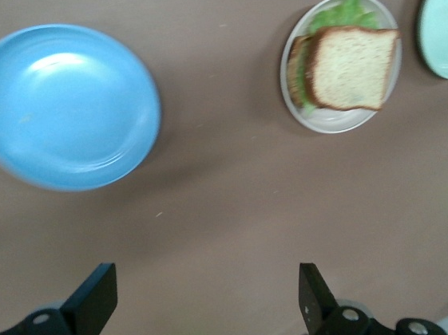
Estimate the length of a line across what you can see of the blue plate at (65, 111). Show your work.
True size ≈ 20.3 cm
Edge pixels: (65, 25), (65, 190)
Size in pixels = 190 - 25 = 165 px
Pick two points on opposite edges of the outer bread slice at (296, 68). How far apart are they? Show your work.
True size ≈ 9.5 cm
Edge pixels: (293, 103), (300, 36)
Size in pixels = √((300 - 293)² + (103 - 36)²) = 67 px
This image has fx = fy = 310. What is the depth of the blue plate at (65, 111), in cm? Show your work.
Depth = focal length · true size / size in pixels = 310 · 20.3 / 165 = 38.1 cm
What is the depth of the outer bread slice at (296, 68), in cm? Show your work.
Depth = focal length · true size / size in pixels = 310 · 9.5 / 67 = 44.0 cm
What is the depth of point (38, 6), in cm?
34.6
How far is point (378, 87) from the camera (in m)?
0.44
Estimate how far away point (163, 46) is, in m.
0.40
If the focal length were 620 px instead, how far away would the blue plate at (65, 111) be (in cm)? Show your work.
Depth = focal length · true size / size in pixels = 620 · 20.3 / 165 = 76.3 cm
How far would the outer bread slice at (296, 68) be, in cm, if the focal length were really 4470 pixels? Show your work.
Depth = focal length · true size / size in pixels = 4470 · 9.5 / 67 = 633.8 cm
